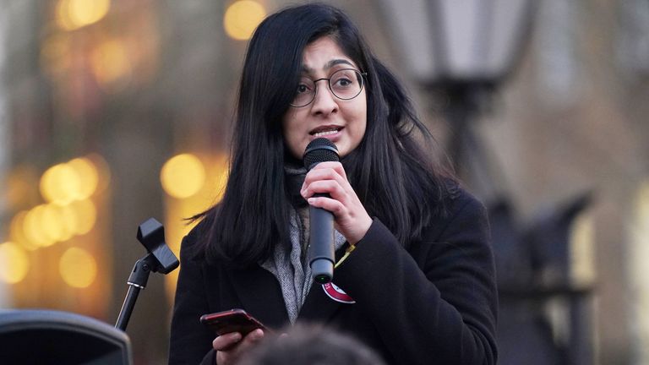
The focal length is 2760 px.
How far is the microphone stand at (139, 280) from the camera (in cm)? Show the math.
Opposite edges: (151, 217), (124, 331)
Physical size ~ 24.1 cm
Size in pixels = sqrt((151 - 124)**2 + (331 - 217)**2) = 117 px
Distance from the camera = focal length * physical size / size in pixels = 2760 * 24.1 / 117 = 568.5 cm
